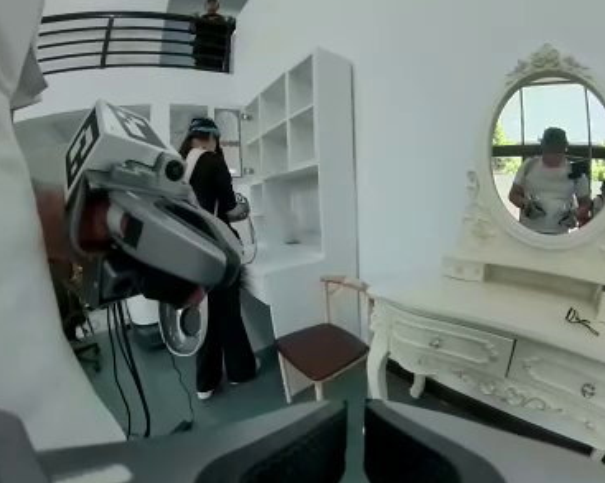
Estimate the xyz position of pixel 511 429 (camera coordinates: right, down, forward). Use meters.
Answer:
(0.952, 0.869, 0.691)

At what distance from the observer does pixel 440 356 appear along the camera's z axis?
59.9 centimetres

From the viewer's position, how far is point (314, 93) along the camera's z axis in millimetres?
1286

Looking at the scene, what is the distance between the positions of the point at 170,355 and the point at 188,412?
735 millimetres

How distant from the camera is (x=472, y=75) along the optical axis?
80.8 centimetres

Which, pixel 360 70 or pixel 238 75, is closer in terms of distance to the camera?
pixel 360 70

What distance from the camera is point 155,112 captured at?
2.562 metres

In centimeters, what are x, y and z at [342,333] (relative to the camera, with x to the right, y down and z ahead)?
(18.8, 46.2, 118.2)

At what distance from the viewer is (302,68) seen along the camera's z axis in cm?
141.2

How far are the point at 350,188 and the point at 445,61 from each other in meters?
0.811

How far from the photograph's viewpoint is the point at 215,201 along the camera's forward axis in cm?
118.7

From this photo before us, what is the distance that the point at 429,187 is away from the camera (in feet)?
3.434

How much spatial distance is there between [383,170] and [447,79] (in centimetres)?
54.0

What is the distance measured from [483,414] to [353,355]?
756 mm

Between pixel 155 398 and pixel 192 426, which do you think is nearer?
pixel 192 426

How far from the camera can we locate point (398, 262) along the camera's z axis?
124.5 centimetres

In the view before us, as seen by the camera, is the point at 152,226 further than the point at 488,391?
No
